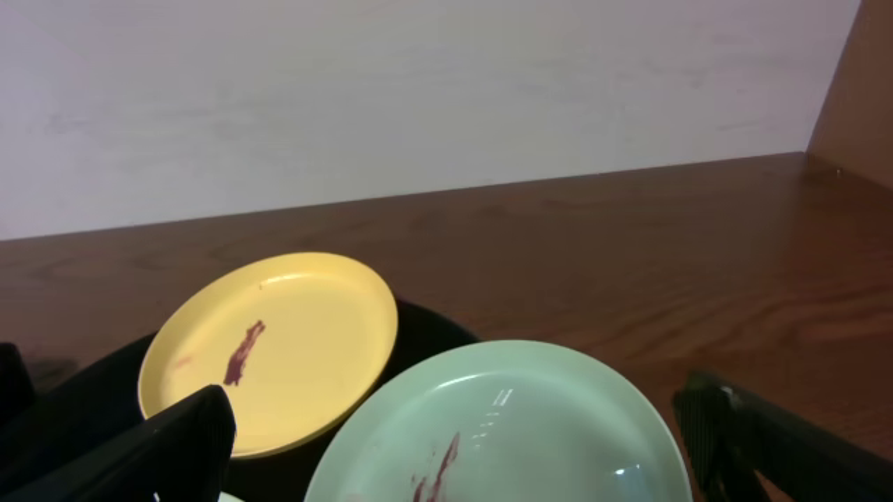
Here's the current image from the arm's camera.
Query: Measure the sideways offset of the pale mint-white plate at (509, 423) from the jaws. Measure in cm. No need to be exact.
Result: right by 4 cm
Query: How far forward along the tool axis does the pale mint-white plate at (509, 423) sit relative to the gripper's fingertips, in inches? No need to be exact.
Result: 5 in
